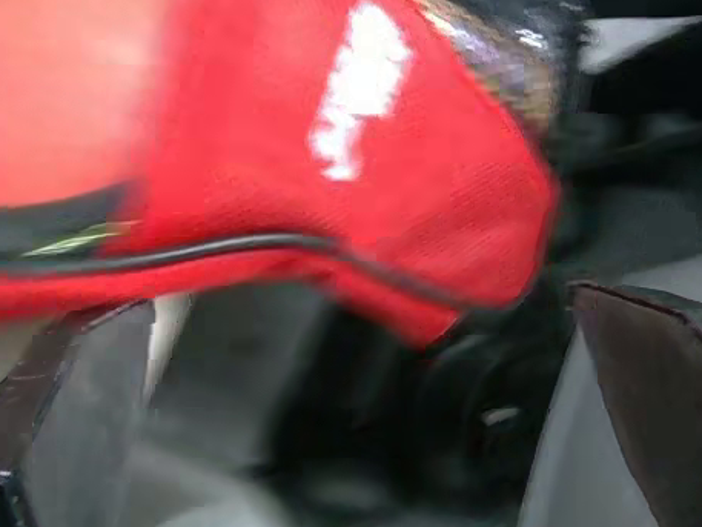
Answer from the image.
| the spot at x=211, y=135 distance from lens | 9.9 cm. |
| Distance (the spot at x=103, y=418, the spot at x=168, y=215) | 3.3 cm. |
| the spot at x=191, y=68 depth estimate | 9.4 cm. |
